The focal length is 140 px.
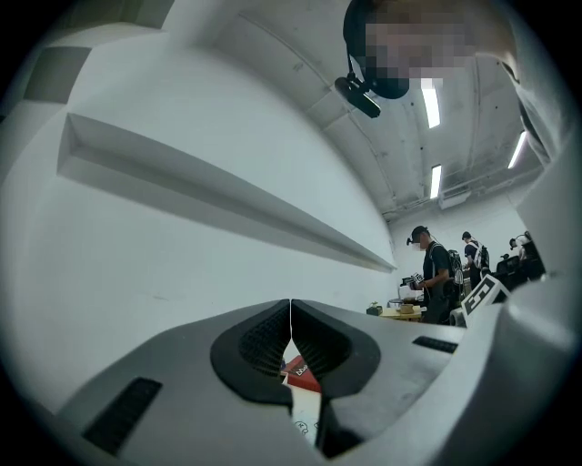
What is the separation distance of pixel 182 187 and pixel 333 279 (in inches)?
43.49

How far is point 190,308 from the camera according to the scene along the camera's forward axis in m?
0.368

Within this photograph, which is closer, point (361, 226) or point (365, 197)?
point (361, 226)

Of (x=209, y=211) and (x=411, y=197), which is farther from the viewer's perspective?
(x=411, y=197)

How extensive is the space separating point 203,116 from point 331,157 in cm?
146.7

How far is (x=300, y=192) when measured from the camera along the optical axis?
74.6cm

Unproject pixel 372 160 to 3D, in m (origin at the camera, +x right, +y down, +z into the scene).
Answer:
(1.519, -1.342, 2.148)

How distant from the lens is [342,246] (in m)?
1.309

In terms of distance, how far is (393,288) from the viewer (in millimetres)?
3125

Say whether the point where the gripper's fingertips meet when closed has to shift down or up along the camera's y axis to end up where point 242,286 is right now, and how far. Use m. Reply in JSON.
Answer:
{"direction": "down", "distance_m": 0.165}

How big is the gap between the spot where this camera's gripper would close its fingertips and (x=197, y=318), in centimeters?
47.7

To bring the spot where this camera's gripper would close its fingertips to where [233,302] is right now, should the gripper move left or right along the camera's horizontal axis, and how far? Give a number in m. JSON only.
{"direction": "left", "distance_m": 0.228}

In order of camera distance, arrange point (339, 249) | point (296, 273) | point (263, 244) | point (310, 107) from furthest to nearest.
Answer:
1. point (310, 107)
2. point (339, 249)
3. point (296, 273)
4. point (263, 244)

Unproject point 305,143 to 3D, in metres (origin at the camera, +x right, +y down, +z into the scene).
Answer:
(0.129, -0.774, 1.057)

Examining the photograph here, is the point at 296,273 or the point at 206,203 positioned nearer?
the point at 206,203

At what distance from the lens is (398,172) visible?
8.422 ft

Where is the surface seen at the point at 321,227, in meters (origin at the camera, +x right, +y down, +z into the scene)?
(0.209, -0.035, 0.902)

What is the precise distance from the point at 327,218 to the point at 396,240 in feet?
15.082

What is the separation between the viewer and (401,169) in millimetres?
2484

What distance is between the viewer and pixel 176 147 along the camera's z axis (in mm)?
326

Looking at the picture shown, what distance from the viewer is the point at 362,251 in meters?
1.522

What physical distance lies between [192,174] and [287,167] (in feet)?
1.612

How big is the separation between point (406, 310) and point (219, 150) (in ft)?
6.624

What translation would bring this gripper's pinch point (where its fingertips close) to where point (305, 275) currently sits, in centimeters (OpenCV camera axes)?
(8.3, 20.4, 70.4)

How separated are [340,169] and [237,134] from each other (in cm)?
143.8

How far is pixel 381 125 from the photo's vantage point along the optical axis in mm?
1683

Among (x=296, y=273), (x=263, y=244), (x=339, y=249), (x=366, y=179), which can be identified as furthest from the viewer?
(x=366, y=179)
